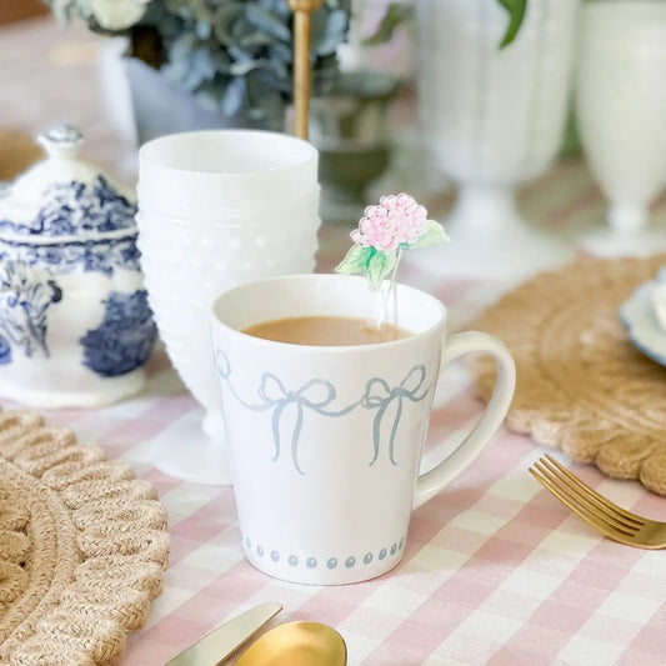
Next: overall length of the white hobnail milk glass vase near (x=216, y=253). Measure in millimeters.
about 149mm
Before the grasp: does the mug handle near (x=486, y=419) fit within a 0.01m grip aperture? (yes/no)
no
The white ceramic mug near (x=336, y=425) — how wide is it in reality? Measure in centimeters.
about 10.0cm
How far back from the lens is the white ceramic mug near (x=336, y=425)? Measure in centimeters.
about 65.6cm
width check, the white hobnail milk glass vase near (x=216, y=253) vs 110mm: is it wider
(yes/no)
no
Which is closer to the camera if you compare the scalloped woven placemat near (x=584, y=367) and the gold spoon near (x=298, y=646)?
the gold spoon
